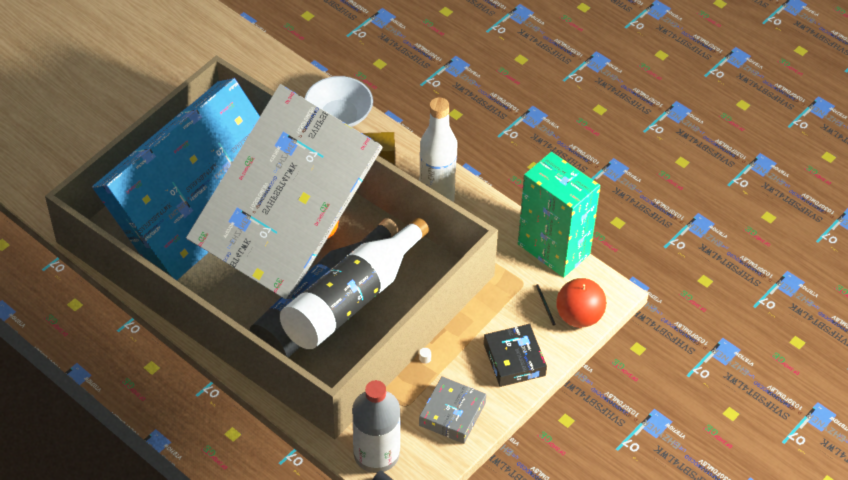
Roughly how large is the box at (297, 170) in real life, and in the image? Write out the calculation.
Real size ~ 27.6 cm
Edges: (237, 269), (331, 115)
Size in the image = sqrt((331 - 237)**2 + (269 - 115)**2) = 180 px
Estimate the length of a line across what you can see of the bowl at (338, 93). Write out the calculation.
Real size ~ 10.4 cm
Edges: (319, 82), (368, 112)
Size in the image = sqrt((368 - 319)**2 + (112 - 82)**2) = 57 px
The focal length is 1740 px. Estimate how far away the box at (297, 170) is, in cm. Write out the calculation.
Distance = focal length * real size / size in the image = 1740 * 27.6 / 180 = 266.8 cm
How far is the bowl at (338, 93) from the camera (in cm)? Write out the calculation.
Distance = focal length * real size / size in the image = 1740 * 10.4 / 57 = 317.5 cm
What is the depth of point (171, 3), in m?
3.21
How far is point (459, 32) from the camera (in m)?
4.49
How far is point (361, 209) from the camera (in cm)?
291.4
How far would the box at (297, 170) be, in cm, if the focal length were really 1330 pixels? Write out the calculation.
Distance = focal length * real size / size in the image = 1330 * 27.6 / 180 = 203.9 cm
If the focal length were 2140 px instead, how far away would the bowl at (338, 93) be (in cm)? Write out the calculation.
Distance = focal length * real size / size in the image = 2140 * 10.4 / 57 = 390.5 cm
